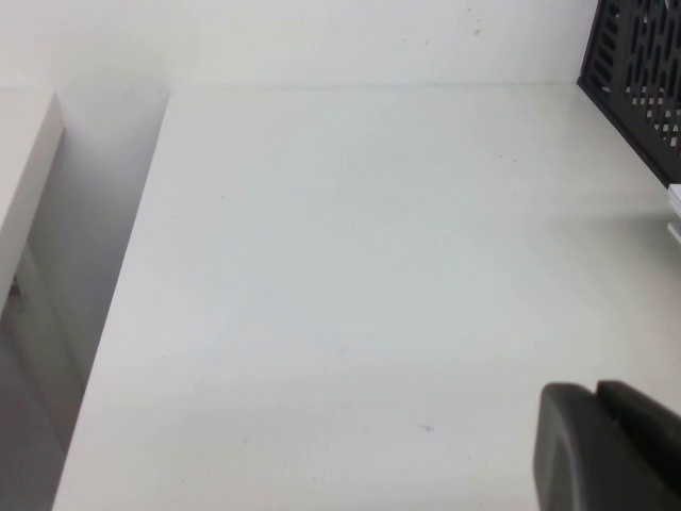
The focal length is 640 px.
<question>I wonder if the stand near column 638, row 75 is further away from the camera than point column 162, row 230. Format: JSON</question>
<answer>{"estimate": true}</answer>
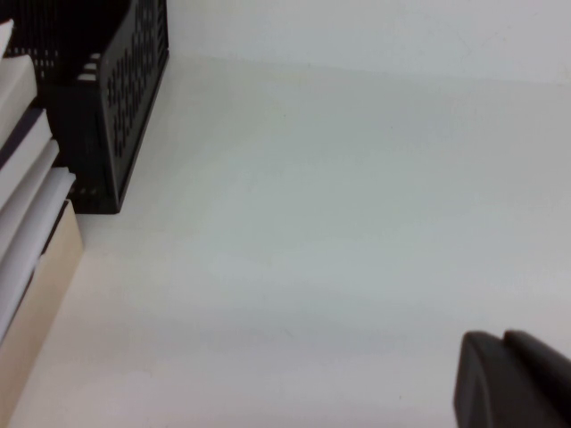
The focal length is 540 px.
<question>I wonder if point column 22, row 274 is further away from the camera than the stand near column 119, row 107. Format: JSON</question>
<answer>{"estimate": false}</answer>
